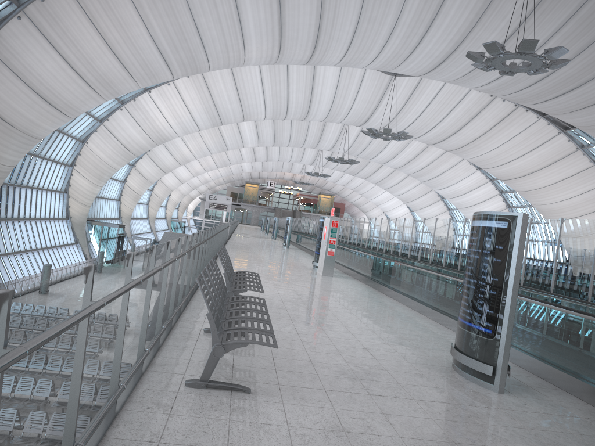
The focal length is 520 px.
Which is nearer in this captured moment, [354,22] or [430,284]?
[430,284]

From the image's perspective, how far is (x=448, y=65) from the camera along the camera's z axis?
30137 mm

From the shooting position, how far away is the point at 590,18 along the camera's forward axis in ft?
80.7

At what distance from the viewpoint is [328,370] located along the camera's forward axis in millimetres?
5279

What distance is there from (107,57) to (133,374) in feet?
81.3

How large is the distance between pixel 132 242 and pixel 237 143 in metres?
19.1

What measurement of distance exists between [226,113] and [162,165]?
66.5ft

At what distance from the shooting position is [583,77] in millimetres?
28180

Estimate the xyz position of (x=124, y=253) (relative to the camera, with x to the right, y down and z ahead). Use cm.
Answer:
(-1668, 293, 4956)

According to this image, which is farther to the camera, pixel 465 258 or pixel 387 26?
pixel 387 26

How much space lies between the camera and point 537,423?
4.51m

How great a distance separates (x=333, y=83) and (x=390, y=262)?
3110 centimetres

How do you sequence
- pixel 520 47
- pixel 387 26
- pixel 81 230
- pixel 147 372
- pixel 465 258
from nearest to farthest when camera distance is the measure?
pixel 147 372 → pixel 465 258 → pixel 520 47 → pixel 387 26 → pixel 81 230

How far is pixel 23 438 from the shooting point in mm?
2101

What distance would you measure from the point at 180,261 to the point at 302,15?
21.5 metres

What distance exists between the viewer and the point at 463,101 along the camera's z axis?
42.4 m

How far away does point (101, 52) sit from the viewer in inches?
983

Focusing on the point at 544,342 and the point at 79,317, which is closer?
the point at 79,317

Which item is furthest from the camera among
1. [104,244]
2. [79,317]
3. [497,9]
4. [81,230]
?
[104,244]

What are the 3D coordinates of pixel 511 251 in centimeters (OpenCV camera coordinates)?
(223, 29, 538)

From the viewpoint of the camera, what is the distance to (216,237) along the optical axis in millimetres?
16154

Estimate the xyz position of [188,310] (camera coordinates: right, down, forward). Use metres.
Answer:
(-1.55, 1.26, 7.35)

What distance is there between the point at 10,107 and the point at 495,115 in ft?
117
